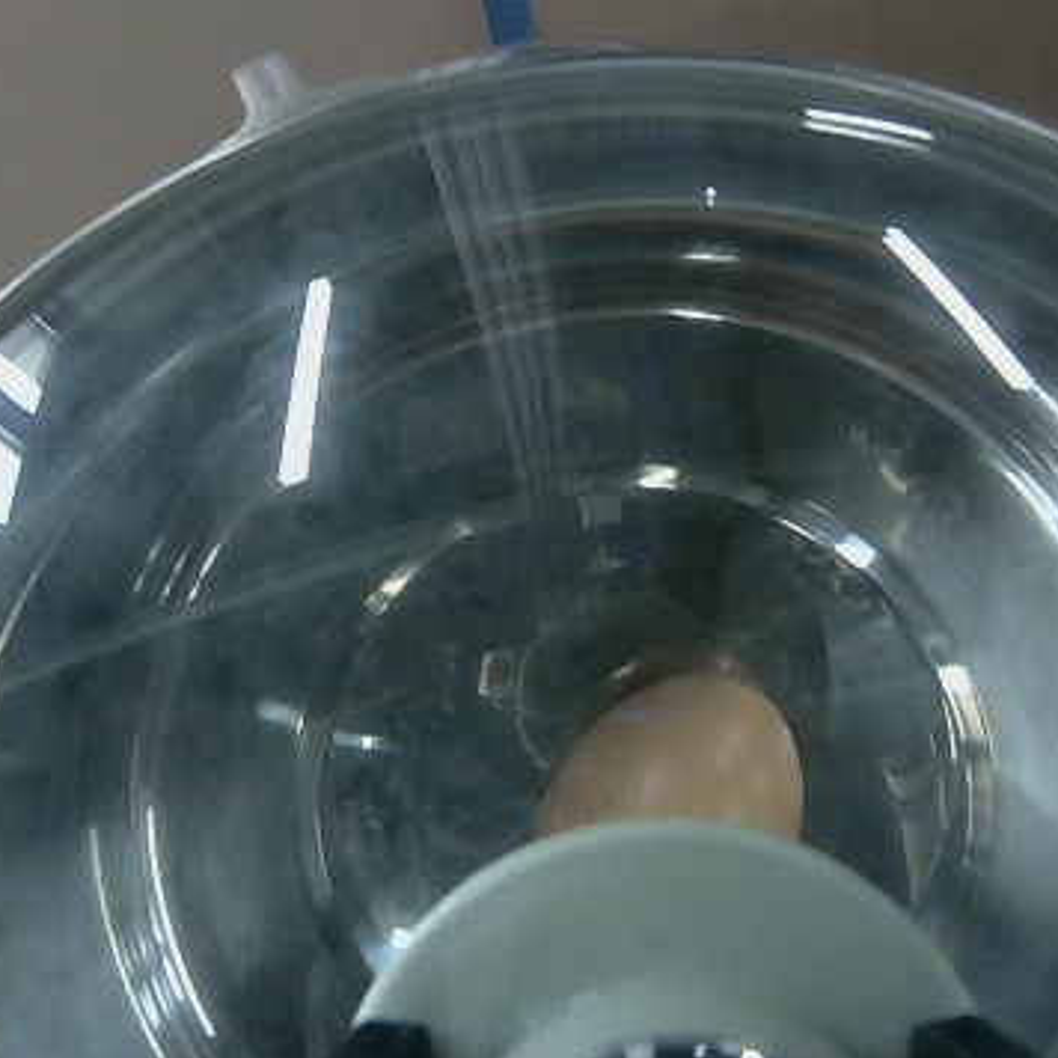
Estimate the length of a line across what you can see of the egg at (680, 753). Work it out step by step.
True size ~ 4.1 cm
Opposite edges: (567, 752), (798, 755)
Size in the image = sqrt((798 - 567)**2 + (755 - 752)**2) = 231 px
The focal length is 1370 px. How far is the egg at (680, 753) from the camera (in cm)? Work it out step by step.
Distance from the camera = focal length * true size / size in the image = 1370 * 4.1 / 231 = 24.3 cm
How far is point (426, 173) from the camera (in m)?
0.187
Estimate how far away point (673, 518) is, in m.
0.258
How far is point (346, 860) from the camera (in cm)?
26.5
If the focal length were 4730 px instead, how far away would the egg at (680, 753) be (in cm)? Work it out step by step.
Distance from the camera = focal length * true size / size in the image = 4730 * 4.1 / 231 = 84.0 cm
